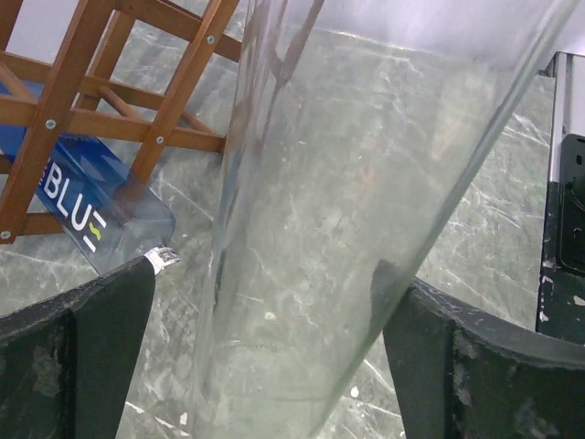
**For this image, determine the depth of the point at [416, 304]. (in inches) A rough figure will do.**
About 4 in.

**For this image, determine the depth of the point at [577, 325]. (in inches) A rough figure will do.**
About 14 in.

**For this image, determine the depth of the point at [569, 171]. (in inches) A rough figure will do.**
About 18 in.

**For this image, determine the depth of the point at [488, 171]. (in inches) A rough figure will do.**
About 18 in.

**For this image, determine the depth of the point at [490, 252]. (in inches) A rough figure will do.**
About 16 in.

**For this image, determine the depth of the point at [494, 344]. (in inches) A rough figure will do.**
About 3 in.

